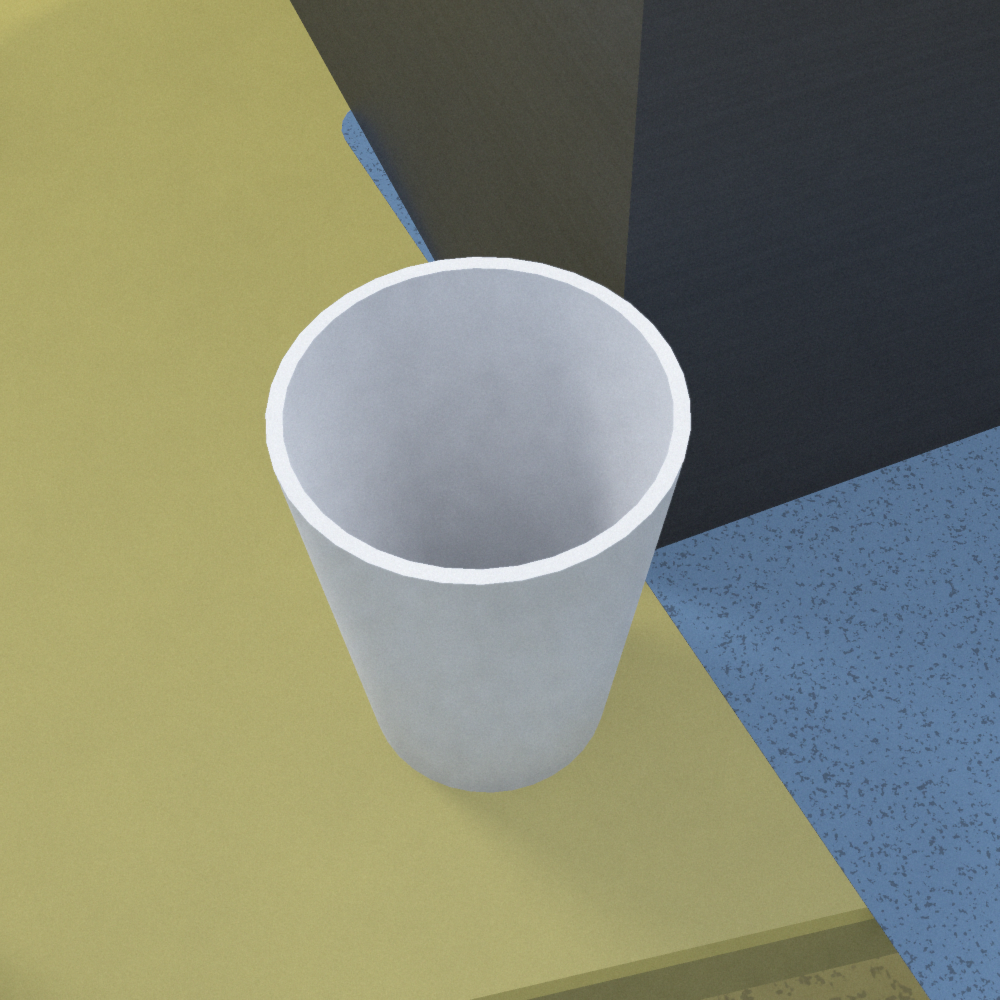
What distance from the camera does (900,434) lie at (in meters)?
0.394

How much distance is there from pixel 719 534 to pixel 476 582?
0.139 m

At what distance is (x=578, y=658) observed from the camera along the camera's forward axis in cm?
30.3

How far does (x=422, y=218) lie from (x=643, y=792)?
0.180 m

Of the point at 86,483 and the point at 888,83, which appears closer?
the point at 888,83

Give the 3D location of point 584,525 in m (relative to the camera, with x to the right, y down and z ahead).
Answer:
(0.018, 0.006, 0.347)

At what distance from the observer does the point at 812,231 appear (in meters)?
0.319

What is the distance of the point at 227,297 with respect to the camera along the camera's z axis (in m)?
0.443

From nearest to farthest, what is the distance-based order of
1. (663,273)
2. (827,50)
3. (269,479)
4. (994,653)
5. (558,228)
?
(827,50) → (663,273) → (558,228) → (994,653) → (269,479)

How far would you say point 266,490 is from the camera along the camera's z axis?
40.2 cm

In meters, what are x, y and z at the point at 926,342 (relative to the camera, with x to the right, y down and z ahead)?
(0.098, -0.036, 0.367)

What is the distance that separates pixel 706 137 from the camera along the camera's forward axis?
287 mm

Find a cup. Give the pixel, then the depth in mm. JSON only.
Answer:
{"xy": [481, 474], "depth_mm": 350}

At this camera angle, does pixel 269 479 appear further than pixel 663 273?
Yes

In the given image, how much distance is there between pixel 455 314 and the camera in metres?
0.316

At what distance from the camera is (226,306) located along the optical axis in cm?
44.1

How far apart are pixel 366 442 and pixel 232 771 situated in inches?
3.30

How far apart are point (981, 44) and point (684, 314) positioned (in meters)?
0.075
